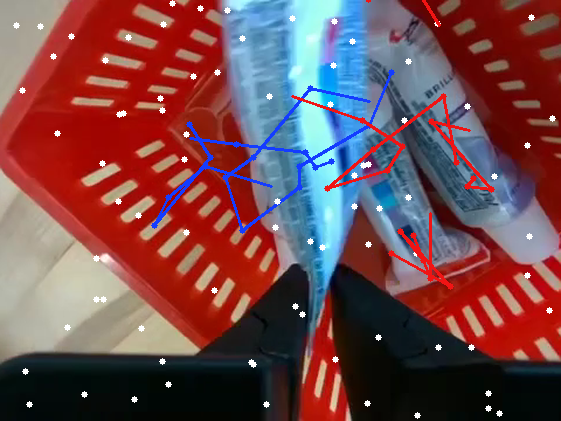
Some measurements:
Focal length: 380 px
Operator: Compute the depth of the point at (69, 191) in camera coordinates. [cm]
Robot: 9.6
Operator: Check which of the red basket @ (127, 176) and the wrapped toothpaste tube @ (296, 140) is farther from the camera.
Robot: red basket
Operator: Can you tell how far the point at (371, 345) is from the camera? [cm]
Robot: 6.8
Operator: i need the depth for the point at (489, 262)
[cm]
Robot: 13.5
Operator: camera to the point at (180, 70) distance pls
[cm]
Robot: 12.2
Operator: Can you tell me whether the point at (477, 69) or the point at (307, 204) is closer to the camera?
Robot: point at (307, 204)
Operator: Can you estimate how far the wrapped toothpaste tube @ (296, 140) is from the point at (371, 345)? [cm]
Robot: 4.1
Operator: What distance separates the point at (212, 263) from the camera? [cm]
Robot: 11.8
